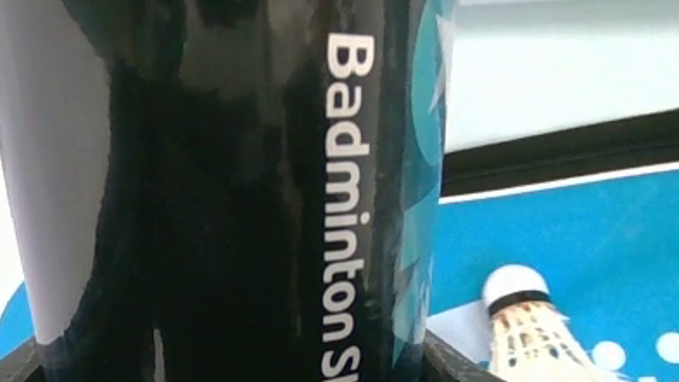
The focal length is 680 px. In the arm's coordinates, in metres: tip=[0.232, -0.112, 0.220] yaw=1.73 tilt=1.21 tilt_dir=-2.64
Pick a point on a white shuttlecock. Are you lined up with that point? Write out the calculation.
White shuttlecock: at (539, 356)
Spot straight below the gripper: (517, 355)
Error right in the image: about 0.009 m
Error up in the image: about -0.001 m
Image right, in the arm's axes = (cos(yaw), sin(yaw)) = (cos(1.73), sin(1.73)) = (-0.159, 0.987)
Image up, in the arm's axes = (-sin(yaw), cos(yaw)) = (-0.987, -0.159)
Move = error right * image right + error up * image up = 0.009 * (-0.159, 0.987) + (-0.001) * (-0.987, -0.159) = (0.000, 0.009) m
Goal = tip + move = (0.232, -0.112) + (0.000, 0.009) = (0.232, -0.103) m
Length of the move = sqrt(0.000^2 + 0.009^2) = 0.009 m
Lined up (within 0.02 m)? 0.009 < 0.02, so yes
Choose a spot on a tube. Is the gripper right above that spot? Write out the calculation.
Tube: at (213, 11)
Spot straight below the gripper: (517, 355)
Error right in the image: about 0.056 m, after correcting for the viewing angle (in raw pixels, the point is left of the landing spot)
Error up in the image: about 0.025 m
Image right, in the arm's axes = (cos(yaw), sin(yaw)) = (cos(1.73), sin(1.73)) = (-0.159, 0.987)
Image up, in the arm's axes = (-sin(yaw), cos(yaw)) = (-0.987, -0.159)
Move = error right * image right + error up * image up = 0.056 * (-0.159, 0.987) + 0.025 * (-0.987, -0.159) = (-0.034, 0.051) m
Goal = tip + move = (0.232, -0.112) + (-0.034, 0.051) = (0.198, -0.061) m
Length of the move = sqrt((-0.034)^2 + 0.051^2) = 0.061 m
Lined up (within 0.02 m)? 0.061 >= 0.02, so no
